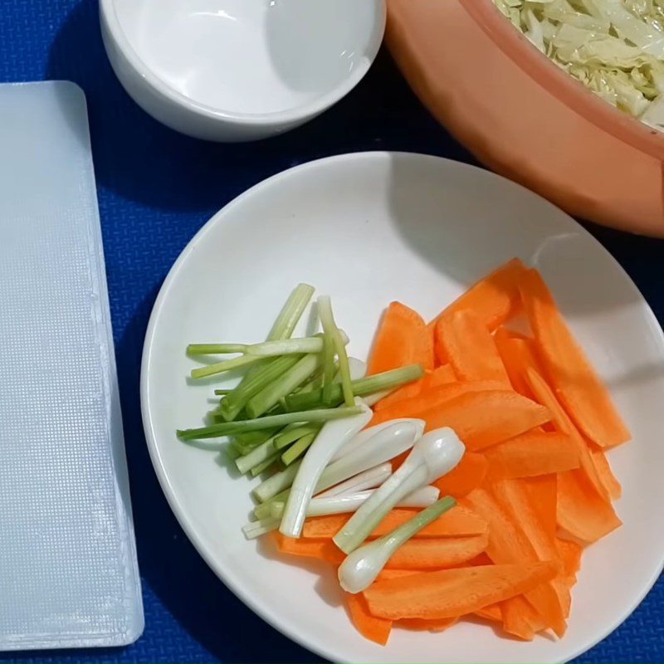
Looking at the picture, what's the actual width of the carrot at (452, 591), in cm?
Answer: 1.7 cm
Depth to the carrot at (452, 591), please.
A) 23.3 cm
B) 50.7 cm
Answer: B) 50.7 cm
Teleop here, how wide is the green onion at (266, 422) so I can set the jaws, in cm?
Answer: 0.4 cm
